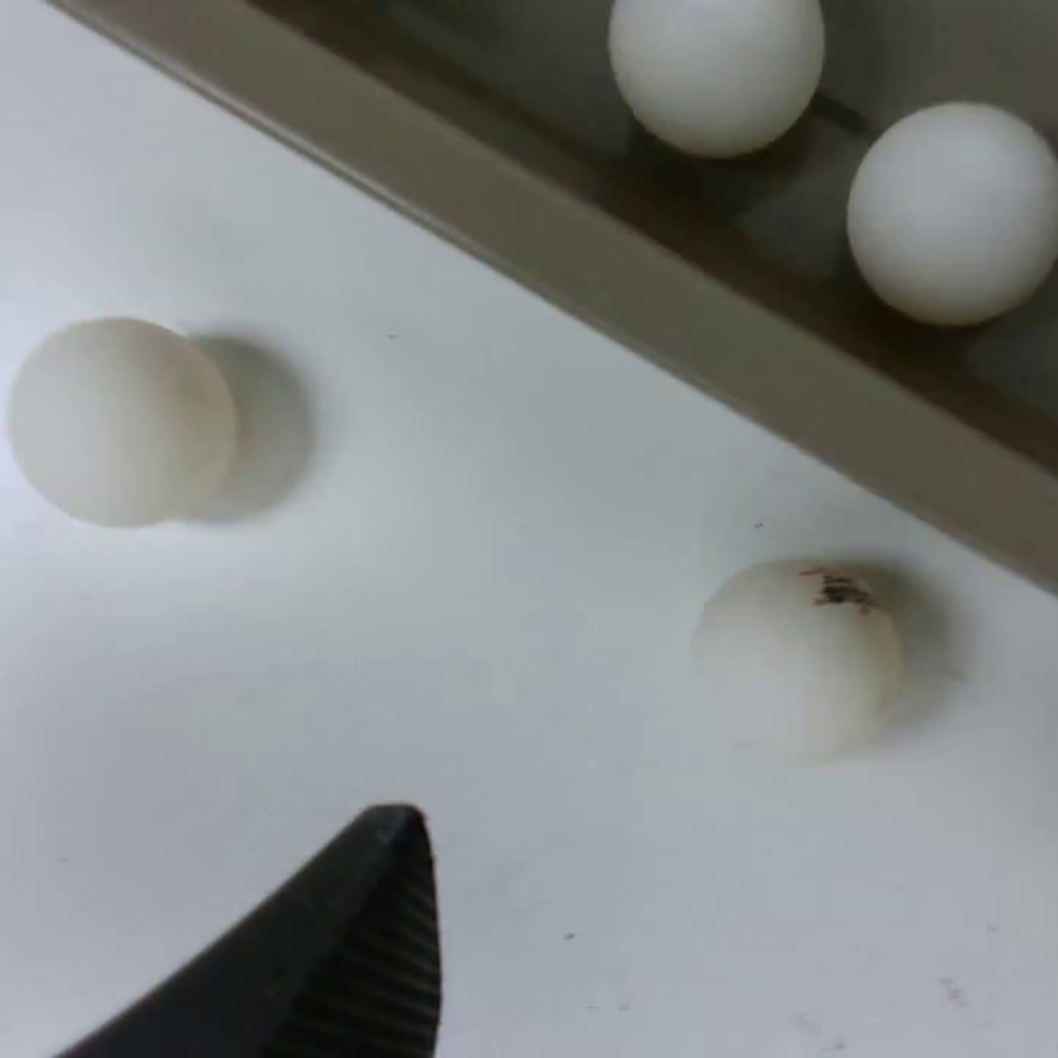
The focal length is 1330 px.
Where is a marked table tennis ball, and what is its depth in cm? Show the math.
Pixel: (794, 637)
Opposite edges: (697, 630), (893, 687)
Size in pixels = √((893 - 697)² + (687 - 630)²) = 204 px
Actual size ≈ 3.8 cm
Distance from the camera = focal length × actual size / size in pixels = 1330 × 3.8 / 204 = 24.8 cm
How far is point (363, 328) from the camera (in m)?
0.278
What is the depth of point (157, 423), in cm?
25.6
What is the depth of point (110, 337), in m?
0.257
